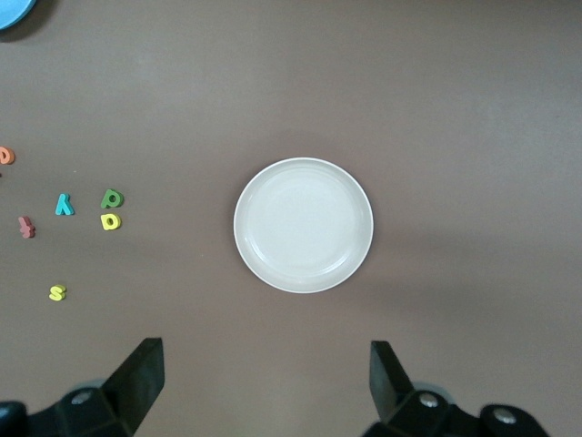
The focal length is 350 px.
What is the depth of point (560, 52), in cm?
46.2
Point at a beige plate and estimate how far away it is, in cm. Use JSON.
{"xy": [302, 225], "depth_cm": 52.2}
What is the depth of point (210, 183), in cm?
52.0
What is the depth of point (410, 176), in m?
0.504
